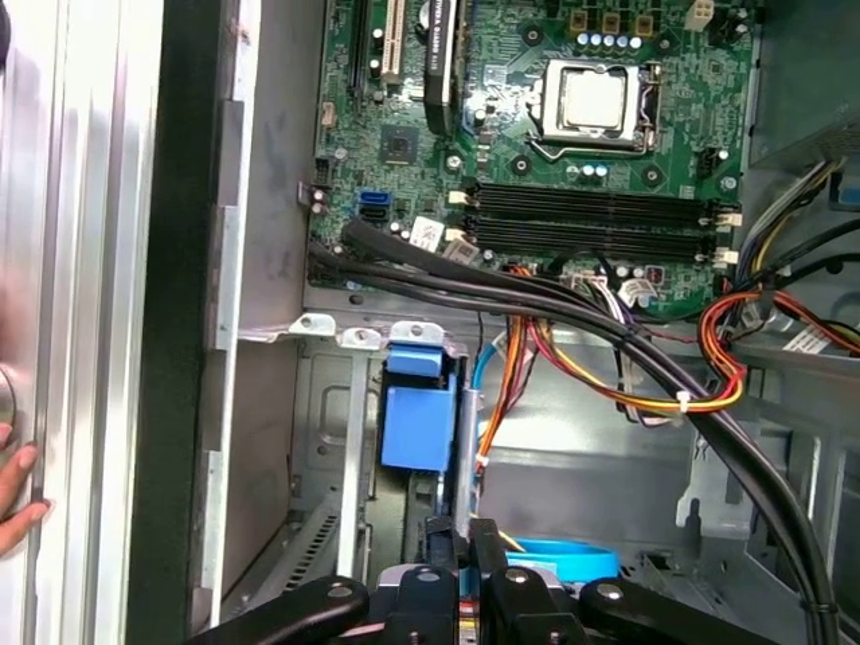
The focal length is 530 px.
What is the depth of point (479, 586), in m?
0.119
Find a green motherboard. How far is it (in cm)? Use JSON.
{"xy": [378, 147], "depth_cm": 31.0}
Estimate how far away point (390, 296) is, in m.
0.320
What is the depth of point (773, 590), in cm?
24.4
